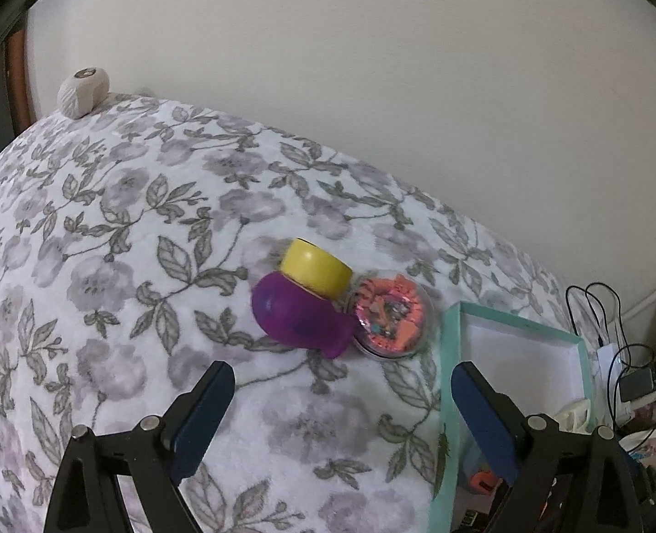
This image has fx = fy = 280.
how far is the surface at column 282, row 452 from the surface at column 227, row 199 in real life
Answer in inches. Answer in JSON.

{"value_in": 9.0}

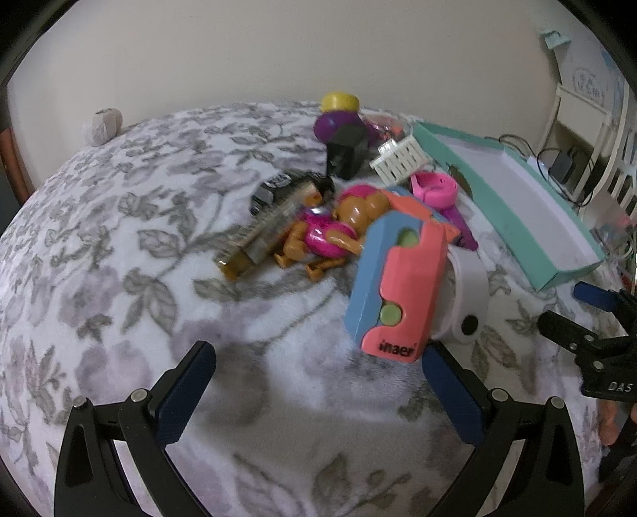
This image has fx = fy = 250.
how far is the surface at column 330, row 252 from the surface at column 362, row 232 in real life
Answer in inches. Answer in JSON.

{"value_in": 1.0}

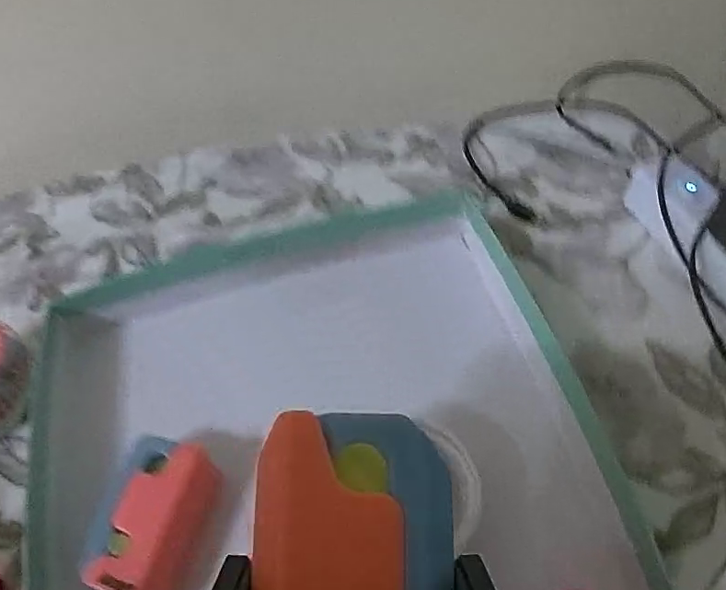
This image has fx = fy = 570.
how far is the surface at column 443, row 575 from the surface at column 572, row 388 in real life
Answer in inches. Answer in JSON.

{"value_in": 5.4}

